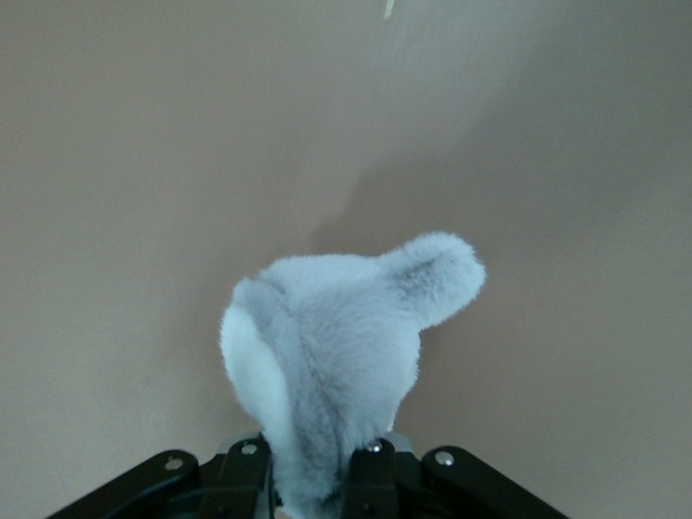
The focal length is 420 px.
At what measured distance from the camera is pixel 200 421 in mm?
274

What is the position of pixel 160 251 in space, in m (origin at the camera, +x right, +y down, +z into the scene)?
(-0.114, -0.006, 0.252)

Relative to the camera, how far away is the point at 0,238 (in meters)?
0.259

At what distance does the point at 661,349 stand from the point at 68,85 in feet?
1.225

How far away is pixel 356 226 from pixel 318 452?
149 mm

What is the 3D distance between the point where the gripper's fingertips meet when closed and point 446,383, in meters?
0.117

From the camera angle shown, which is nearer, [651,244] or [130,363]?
[651,244]

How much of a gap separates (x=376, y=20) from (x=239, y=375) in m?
0.192

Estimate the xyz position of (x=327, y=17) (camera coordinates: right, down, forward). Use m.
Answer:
(-0.011, -0.128, 0.219)

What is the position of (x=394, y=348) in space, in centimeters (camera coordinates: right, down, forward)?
(1.3, 2.5, 12.2)

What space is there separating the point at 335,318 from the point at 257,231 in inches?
5.44

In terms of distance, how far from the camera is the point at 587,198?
0.226 metres

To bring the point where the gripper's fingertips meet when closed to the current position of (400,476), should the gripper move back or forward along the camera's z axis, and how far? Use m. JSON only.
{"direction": "back", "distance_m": 0.054}

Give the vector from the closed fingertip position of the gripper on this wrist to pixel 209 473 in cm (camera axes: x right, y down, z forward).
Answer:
(-2.7, -0.2, -5.1)

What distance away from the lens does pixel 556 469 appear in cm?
26.2

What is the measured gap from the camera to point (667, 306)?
23.5cm

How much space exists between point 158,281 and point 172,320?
26 millimetres

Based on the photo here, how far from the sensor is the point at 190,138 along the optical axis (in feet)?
0.783

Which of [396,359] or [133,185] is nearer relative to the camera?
[396,359]

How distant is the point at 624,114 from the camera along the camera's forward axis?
21.6 centimetres

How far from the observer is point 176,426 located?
0.277 meters

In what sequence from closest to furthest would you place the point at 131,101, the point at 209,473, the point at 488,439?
the point at 209,473 → the point at 131,101 → the point at 488,439

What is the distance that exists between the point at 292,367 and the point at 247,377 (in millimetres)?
15

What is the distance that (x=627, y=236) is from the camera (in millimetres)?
229

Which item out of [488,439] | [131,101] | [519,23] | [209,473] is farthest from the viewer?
[488,439]

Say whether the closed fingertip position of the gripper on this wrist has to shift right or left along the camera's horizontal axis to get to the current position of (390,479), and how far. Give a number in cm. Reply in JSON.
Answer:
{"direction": "right", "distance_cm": 2.1}
